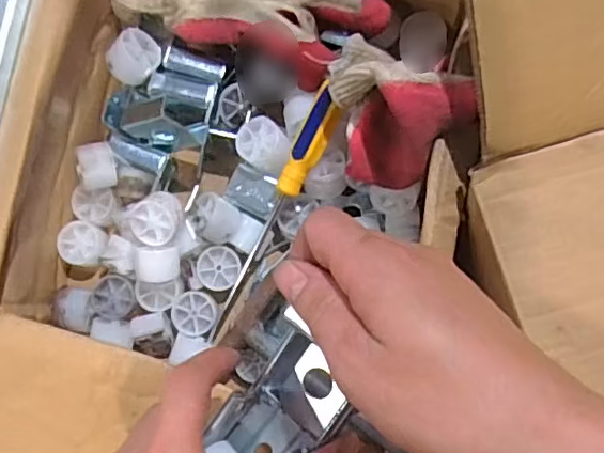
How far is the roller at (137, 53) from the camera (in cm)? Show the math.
Endpoints: (150, 35), (116, 80)
Actual size ≈ 4.3 cm
Size in pixels = sqrt((150 - 116)^2 + (80 - 35)^2) = 56 px
Focal length ≈ 620 px
Depth = focal length * actual size / size in pixels = 620 * 4.3 / 56 = 47.6 cm
